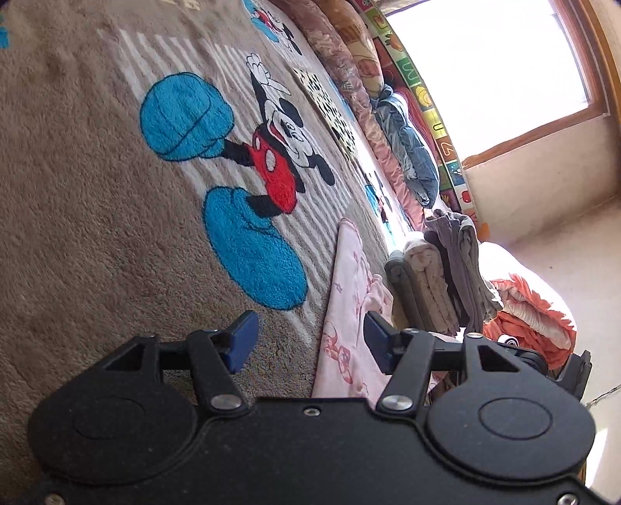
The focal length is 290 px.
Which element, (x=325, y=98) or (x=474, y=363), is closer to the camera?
(x=474, y=363)

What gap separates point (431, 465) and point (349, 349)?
9.27 inches

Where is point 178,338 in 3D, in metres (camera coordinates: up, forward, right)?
(-0.043, 0.126, -0.065)

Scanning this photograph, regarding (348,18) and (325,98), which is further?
(348,18)

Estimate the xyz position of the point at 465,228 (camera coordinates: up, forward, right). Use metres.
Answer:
(0.040, 0.475, 0.281)

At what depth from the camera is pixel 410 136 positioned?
1.179m

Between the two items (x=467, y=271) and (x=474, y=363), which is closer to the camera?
(x=474, y=363)

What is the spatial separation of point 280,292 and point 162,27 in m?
0.273

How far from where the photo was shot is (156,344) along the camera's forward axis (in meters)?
0.082

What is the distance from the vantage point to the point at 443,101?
56.36 inches

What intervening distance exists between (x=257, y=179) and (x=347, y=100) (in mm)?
1006

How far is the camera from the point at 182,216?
6.13 inches

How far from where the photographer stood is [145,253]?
0.413 ft

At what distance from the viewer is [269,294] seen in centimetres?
20.3

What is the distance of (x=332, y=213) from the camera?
386 mm

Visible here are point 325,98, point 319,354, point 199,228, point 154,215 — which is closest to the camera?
point 154,215

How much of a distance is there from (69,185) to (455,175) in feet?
6.119

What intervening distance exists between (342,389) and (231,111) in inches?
10.71

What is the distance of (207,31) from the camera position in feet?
0.866

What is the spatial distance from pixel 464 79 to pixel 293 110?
150.6 centimetres

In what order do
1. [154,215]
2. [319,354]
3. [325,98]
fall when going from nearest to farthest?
[154,215], [319,354], [325,98]

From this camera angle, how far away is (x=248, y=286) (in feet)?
0.619

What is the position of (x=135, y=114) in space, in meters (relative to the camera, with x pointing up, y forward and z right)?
(0.084, 0.141, -0.110)
